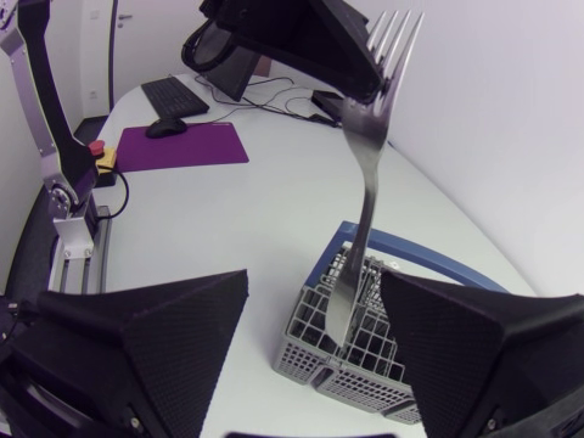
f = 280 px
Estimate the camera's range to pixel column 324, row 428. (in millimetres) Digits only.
265
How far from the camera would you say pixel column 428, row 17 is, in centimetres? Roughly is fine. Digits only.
67
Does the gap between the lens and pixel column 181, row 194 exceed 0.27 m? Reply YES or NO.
YES
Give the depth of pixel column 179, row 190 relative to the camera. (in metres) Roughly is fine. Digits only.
0.55
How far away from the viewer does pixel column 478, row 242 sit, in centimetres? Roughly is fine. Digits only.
61
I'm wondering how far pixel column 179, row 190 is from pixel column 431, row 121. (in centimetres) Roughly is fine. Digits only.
77
